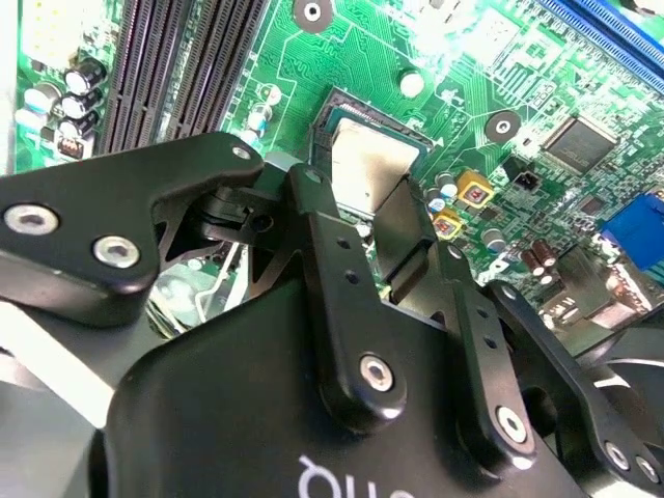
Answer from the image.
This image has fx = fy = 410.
The direct distance between the spot at pixel (471, 361) and the socket at (359, 108) works out to 4 in.
In the real scene, the spot at pixel (332, 61) and the spot at pixel (98, 164) are separated by 3 in, point to point.
From the camera's viewpoint, the closer of the socket at (359, 108) and the spot at pixel (98, 164) is the spot at pixel (98, 164).
The distance from the camera to the spot at pixel (98, 187) is 3 in.
Seen from the camera, the spot at pixel (535, 408) lies at a depth of 4 in.
